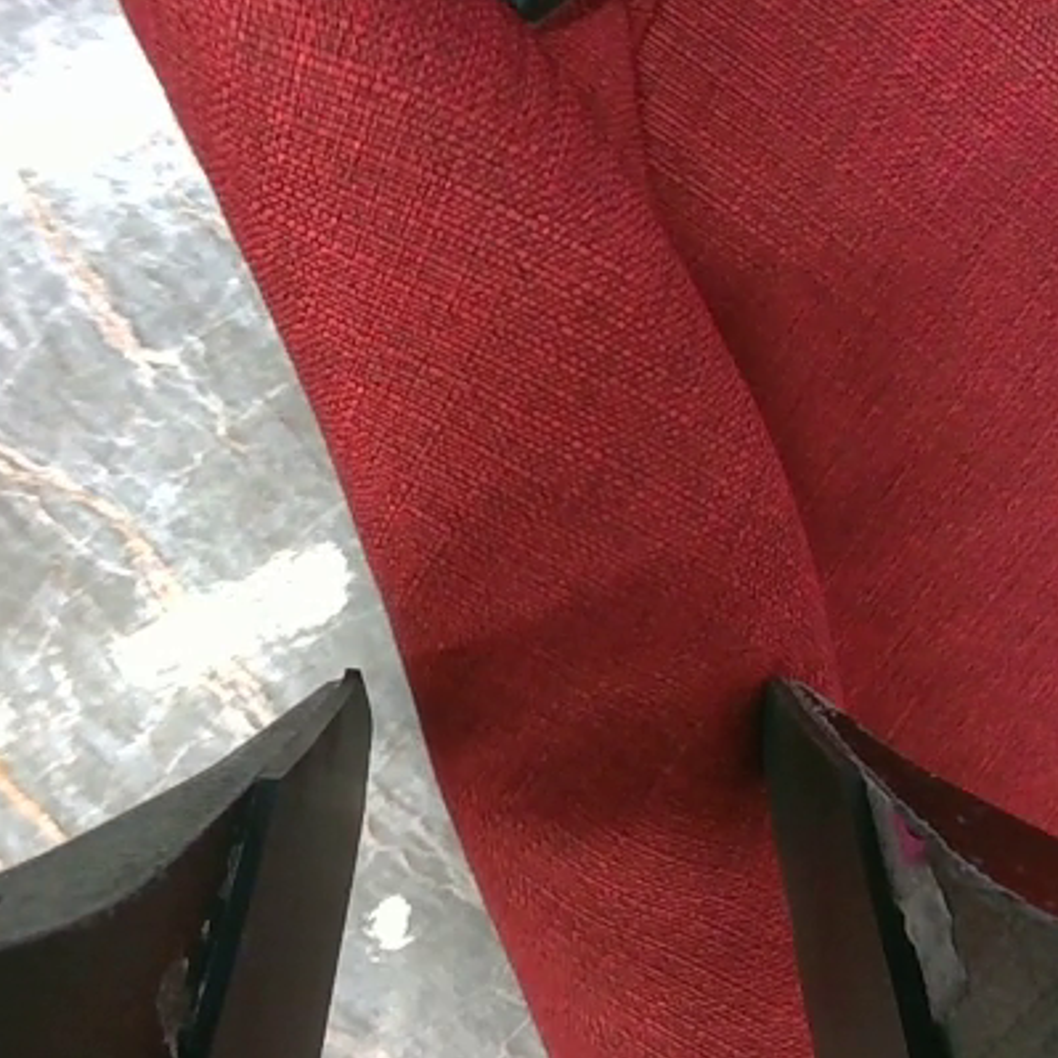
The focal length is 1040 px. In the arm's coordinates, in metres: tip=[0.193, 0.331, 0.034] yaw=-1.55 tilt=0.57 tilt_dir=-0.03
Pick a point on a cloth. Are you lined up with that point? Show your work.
Cloth: at (841, 308)
Going straight down, the gripper lands at: (562, 707)
Error right in the image ≈ 0.042 m
Error up in the image ≈ 0.054 m
Image right, in the arm's axes = (cos(yaw), sin(yaw)) = (cos(-1.55), sin(-1.55)) = (0.021, -1.000)
Image up, in the arm's axes = (-sin(yaw), cos(yaw)) = (1.000, 0.021)
Move = error right × image right + error up × image up = 0.042 × (0.021, -1.000) + 0.054 × (1.000, 0.021) = (0.055, -0.041) m
New position = tip + move = (0.193, 0.331) + (0.055, -0.041) = (0.248, 0.290) m
Distance to move = √(0.055² + (-0.041)²) = 0.069 m
Lined up (within 0.02 m)? 0.069 ≥ 0.02, so no
